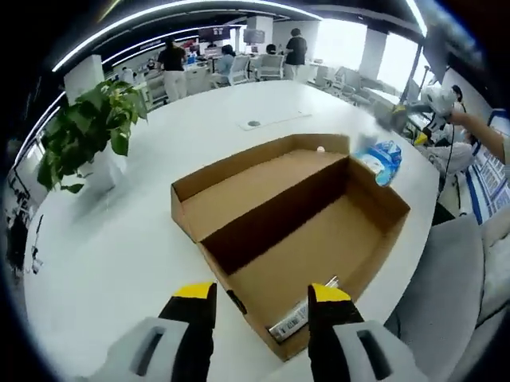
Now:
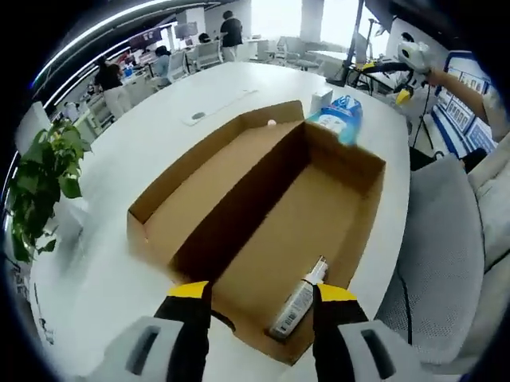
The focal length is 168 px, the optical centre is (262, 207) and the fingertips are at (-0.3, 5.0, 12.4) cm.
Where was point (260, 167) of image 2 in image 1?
[301, 186]
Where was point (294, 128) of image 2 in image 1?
[339, 160]
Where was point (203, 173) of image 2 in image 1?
[248, 177]
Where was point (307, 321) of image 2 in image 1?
[306, 325]
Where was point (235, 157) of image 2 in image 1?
[281, 171]
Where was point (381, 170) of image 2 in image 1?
[404, 215]
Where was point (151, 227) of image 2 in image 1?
[188, 207]
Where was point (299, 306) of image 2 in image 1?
[304, 314]
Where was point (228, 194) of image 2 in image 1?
[267, 202]
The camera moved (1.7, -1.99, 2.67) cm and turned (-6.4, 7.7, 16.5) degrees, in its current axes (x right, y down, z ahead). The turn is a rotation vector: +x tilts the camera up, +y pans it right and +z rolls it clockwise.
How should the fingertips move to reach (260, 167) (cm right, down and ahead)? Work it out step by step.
Same point in image 1: (301, 186)
Lens distortion: too large to triangulate
Depth by eye ~ 21.1 cm
Right of the camera = (x - centre x) * depth / focal length = (260 - 262) * 21.1 / 168 = -0.3 cm
Down from the camera = (y - centre y) * depth / focal length = (167 - 207) * 21.1 / 168 = -5.0 cm
From the fingertips = (right, down, depth) - fingertips = (-0.3, -5.0, 21.1) - (-0.3, 5.0, 12.4) = (0.0, -10.0, 8.7) cm
Between the fingers? no
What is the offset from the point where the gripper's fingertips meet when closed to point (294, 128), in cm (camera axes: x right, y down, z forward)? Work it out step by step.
Same point in image 1: (339, 160)
Lens distortion: small
Corrected for the turn = (339, 160) rotated by (6.4, -7.7, -16.5) degrees = (297, 125)
Disparity in x = 297 - 294 = 3 px, too small to triangulate
Depth by eye ~ 23.8 cm
Right of the camera ~ 4.9 cm
Down from the camera ~ -12.3 cm
From the fingertips = (right, down, depth) - fingertips = (4.9, -12.3, 23.8) - (-0.3, 5.0, 12.4) = (5.2, -17.3, 11.4) cm
Between the fingers? no
